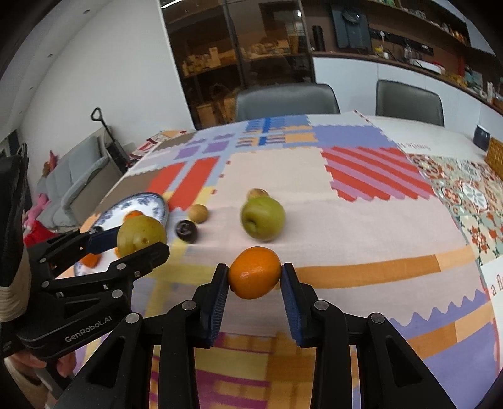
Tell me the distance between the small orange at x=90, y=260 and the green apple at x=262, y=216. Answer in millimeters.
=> It comes to 281 millimeters.
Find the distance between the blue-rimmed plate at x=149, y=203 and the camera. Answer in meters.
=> 0.313 meters from the camera.
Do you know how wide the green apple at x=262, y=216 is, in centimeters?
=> It's about 4.6 centimeters across.
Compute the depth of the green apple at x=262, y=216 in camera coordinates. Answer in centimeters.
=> Maybe 19.3 centimeters.
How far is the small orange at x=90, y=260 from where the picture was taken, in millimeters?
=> About 220 millimeters from the camera.
